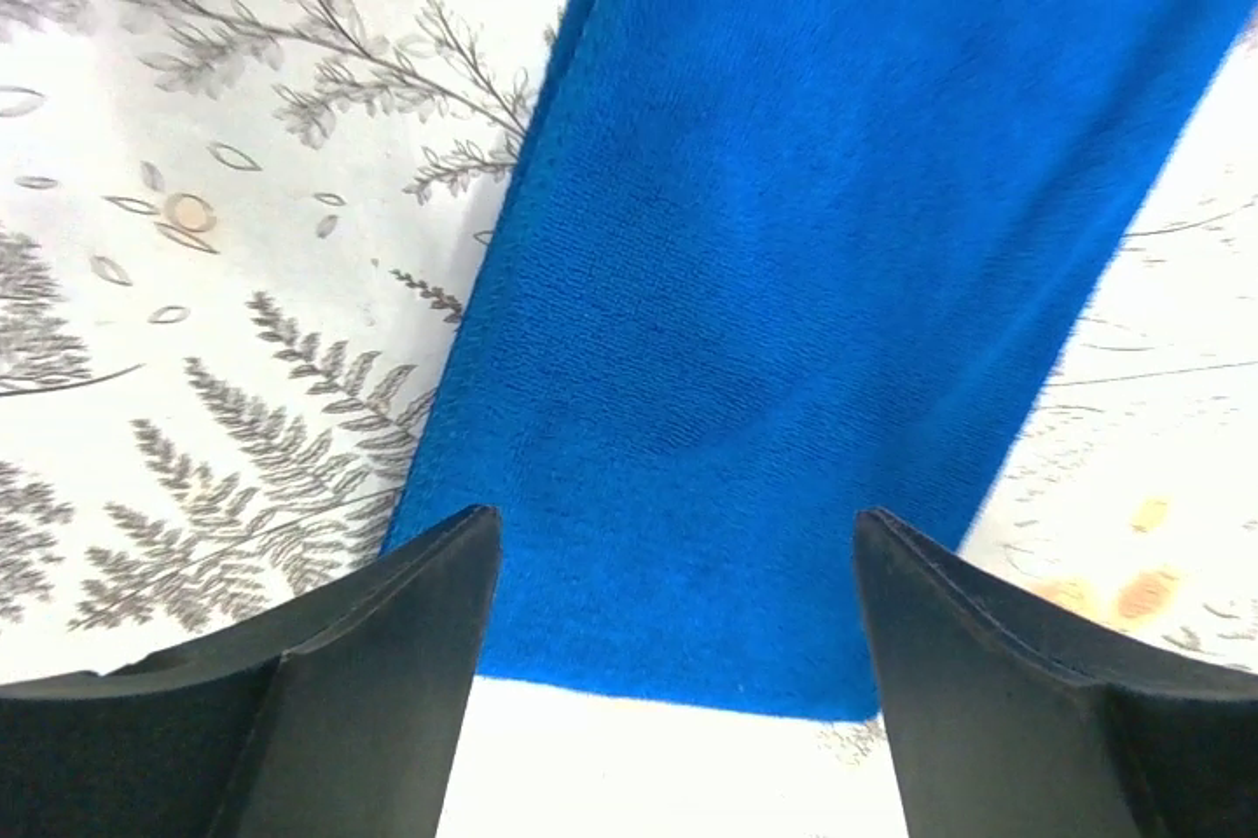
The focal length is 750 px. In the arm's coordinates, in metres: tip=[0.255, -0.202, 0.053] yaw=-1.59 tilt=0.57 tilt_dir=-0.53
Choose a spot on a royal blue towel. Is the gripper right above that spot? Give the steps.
Royal blue towel: pixel (830, 184)
Where the gripper would land: (625, 440)
Offset right in the picture ≈ 0.051 m
Offset up in the picture ≈ 0.061 m
Picture right, in the arm's axes = (cos(yaw), sin(yaw)) = (cos(-1.59), sin(-1.59)) = (-0.019, -1.000)
Picture up, in the arm's axes = (-sin(yaw), cos(yaw)) = (1.000, -0.019)
Move = offset right × picture right + offset up × picture up = 0.051 × (-0.019, -1.000) + 0.061 × (1.000, -0.019) = (0.060, -0.052) m
New position = tip + move = (0.255, -0.202) + (0.060, -0.052) = (0.315, -0.254) m
Distance to move = √(0.060² + (-0.052)²) = 0.079 m
Lined up (within 0.02 m)? 0.079 ≥ 0.02, so no
